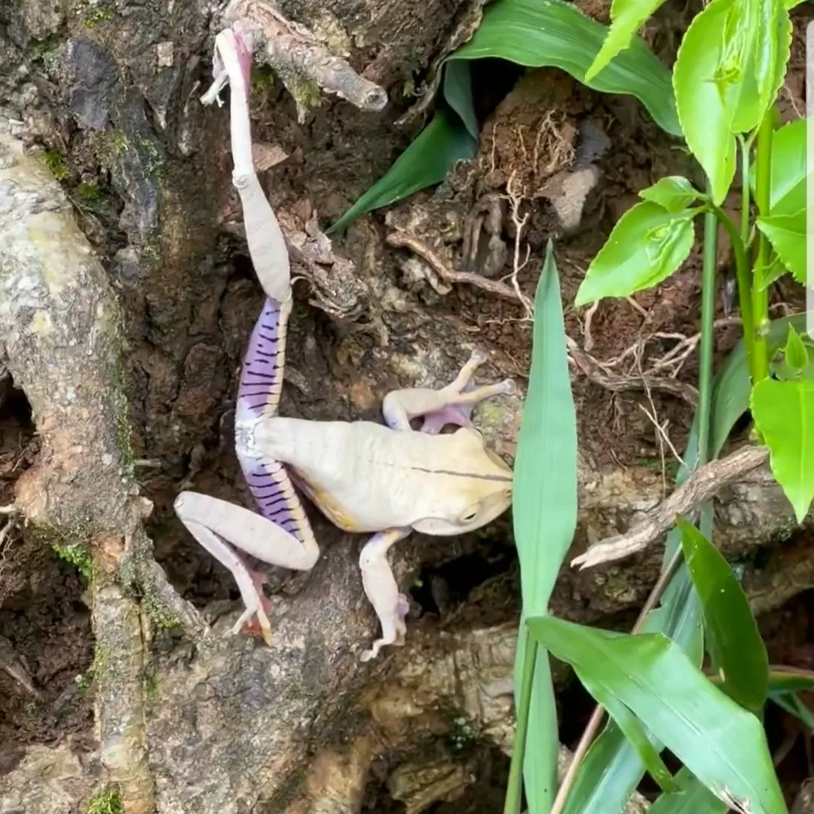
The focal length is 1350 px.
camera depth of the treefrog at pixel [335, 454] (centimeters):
38.9
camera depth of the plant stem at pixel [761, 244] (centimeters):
32.4
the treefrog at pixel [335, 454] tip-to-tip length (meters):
0.182
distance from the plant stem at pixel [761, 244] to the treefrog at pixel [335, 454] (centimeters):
13.5
